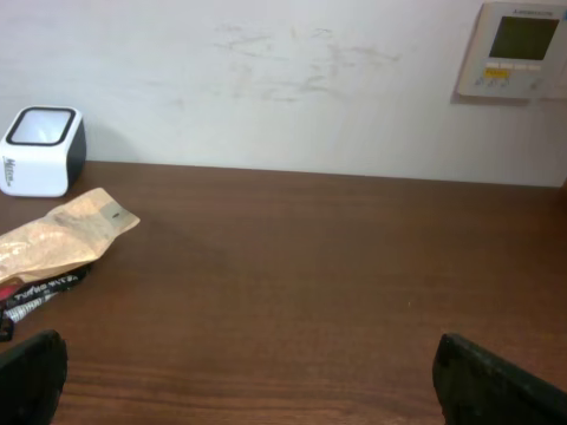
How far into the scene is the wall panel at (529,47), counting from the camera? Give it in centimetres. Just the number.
60.1
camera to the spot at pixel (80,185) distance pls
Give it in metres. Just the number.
0.519
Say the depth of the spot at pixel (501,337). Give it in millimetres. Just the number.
362
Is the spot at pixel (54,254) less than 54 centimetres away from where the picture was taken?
Yes
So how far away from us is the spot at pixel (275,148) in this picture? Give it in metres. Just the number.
0.631
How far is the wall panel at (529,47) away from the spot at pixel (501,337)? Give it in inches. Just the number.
18.2
